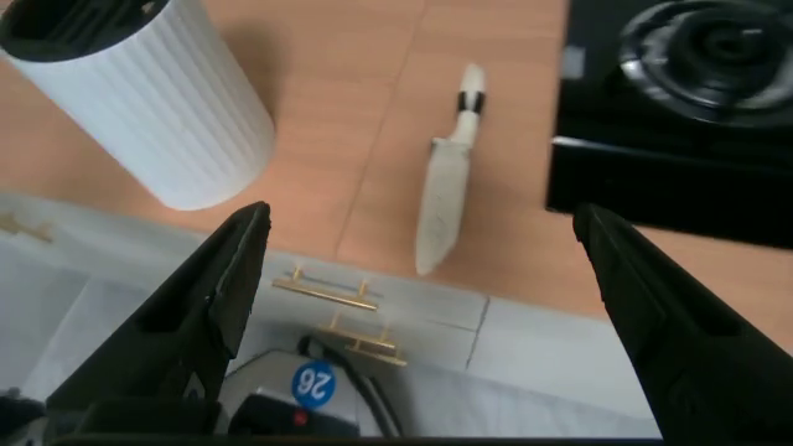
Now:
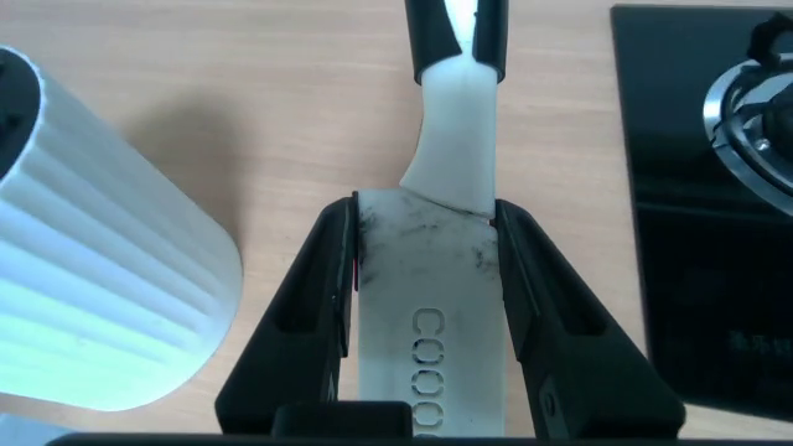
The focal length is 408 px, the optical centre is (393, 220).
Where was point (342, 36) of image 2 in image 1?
out of view
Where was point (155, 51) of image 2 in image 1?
out of view
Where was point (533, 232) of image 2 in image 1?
on the gripper
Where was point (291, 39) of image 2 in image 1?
out of view
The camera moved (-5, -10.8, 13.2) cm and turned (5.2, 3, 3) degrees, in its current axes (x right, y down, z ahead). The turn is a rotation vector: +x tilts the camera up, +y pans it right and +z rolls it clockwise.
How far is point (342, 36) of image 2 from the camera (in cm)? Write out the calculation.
Match in image 1: out of view, so can't triangulate
Depth ≈ 52.2 cm
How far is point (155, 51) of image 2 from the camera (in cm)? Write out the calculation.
Match in image 1: out of view, so can't triangulate
Depth ≈ 56.2 cm
